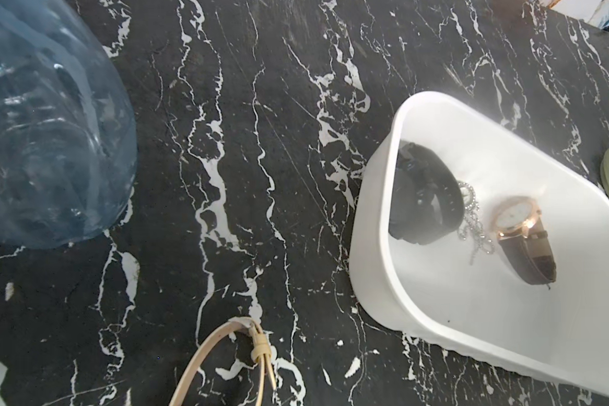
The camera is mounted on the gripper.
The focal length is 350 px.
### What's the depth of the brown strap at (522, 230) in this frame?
29.8 centimetres

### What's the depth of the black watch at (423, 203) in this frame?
23.6 centimetres

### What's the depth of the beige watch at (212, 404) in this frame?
19.5 centimetres

